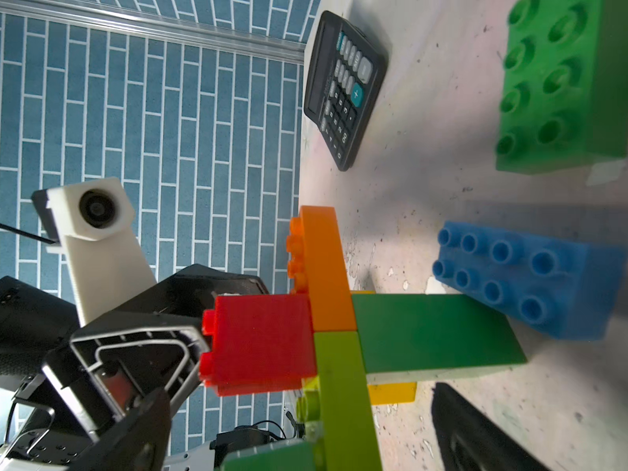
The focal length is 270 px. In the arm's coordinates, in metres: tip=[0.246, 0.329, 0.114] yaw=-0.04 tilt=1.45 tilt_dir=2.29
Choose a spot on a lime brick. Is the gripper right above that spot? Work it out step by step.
Lime brick: pixel (341, 401)
Spot straight below the gripper: (327, 396)
Error right in the picture ≈ 0.003 m
Error up in the picture ≈ -0.002 m
Picture right, in the arm's axes = (cos(yaw), sin(yaw)) = (cos(-0.04), sin(-0.04)) = (0.999, -0.040)
Picture up, in the arm's axes = (-sin(yaw), cos(yaw)) = (0.040, 0.999)
Move = error right × picture right + error up × picture up = 0.003 × (0.999, -0.040) + (-0.002) × (0.040, 0.999) = (0.003, -0.002) m
Target = tip + move = (0.246, 0.329) + (0.003, -0.002) = (0.249, 0.327) m
Distance to move = √(0.003² + (-0.002)²) = 0.004 m
Lined up (within 0.02 m)? 0.004 < 0.02, so yes
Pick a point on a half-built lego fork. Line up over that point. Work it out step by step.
Half-built lego fork: pixel (333, 327)
Spot straight below the gripper: (327, 396)
Error right in the picture ≈ -0.003 m
Error up in the picture ≈ 0.022 m
Picture right, in the arm's axes = (cos(yaw), sin(yaw)) = (cos(-0.04), sin(-0.04)) = (0.999, -0.040)
Picture up, in the arm's axes = (-sin(yaw), cos(yaw)) = (0.040, 0.999)
Move = error right × picture right + error up × picture up = -0.003 × (0.999, -0.040) + 0.022 × (0.040, 0.999) = (-0.002, 0.022) m
Target = tip + move = (0.246, 0.329) + (-0.002, 0.022) = (0.244, 0.351) m
Distance to move = √((-0.002)² + 0.022²) = 0.022 m
Lined up to begin with (within 0.02 m)? 0.022 ≥ 0.02, so no
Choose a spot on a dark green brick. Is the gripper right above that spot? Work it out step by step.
Dark green brick: pixel (432, 331)
Spot straight below the gripper: (327, 396)
Error right in the picture ≈ -0.004 m
Error up in the picture ≈ 0.022 m
Picture right, in the arm's axes = (cos(yaw), sin(yaw)) = (cos(-0.04), sin(-0.04)) = (0.999, -0.040)
Picture up, in the arm's axes = (-sin(yaw), cos(yaw)) = (0.040, 0.999)
Move = error right × picture right + error up × picture up = -0.004 × (0.999, -0.040) + 0.022 × (0.040, 0.999) = (-0.003, 0.022) m
Target = tip + move = (0.246, 0.329) + (-0.003, 0.022) = (0.243, 0.351) m
Distance to move = √((-0.003)² + 0.022²) = 0.022 m
Lined up (within 0.02 m)? 0.022 ≥ 0.02, so no
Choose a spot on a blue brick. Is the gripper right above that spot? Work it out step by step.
Blue brick: pixel (526, 278)
Spot straight below the gripper: (327, 396)
Error right in the picture ≈ 0.023 m
Error up in the picture ≈ 0.039 m
Picture right, in the arm's axes = (cos(yaw), sin(yaw)) = (cos(-0.04), sin(-0.04)) = (0.999, -0.040)
Picture up, in the arm's axes = (-sin(yaw), cos(yaw)) = (0.040, 0.999)
Move = error right × picture right + error up × picture up = 0.023 × (0.999, -0.040) + 0.039 × (0.040, 0.999) = (0.025, 0.038) m
Target = tip + move = (0.246, 0.329) + (0.025, 0.038) = (0.271, 0.367) m
Distance to move = √(0.025² + 0.038²) = 0.045 m
Lined up (within 0.02 m)? 0.045 ≥ 0.02, so no
